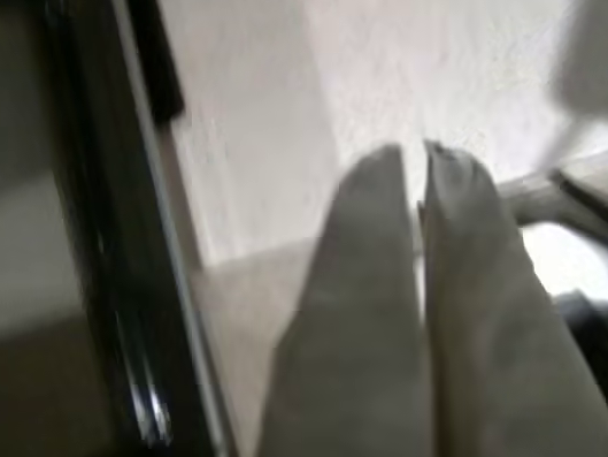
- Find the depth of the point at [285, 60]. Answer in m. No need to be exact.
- 0.43 m.
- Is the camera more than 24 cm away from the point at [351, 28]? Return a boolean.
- True
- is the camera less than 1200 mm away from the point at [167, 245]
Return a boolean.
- True
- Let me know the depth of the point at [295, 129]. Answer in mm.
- 439 mm.
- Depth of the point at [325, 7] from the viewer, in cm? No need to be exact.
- 41 cm.
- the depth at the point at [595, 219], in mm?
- 357 mm.
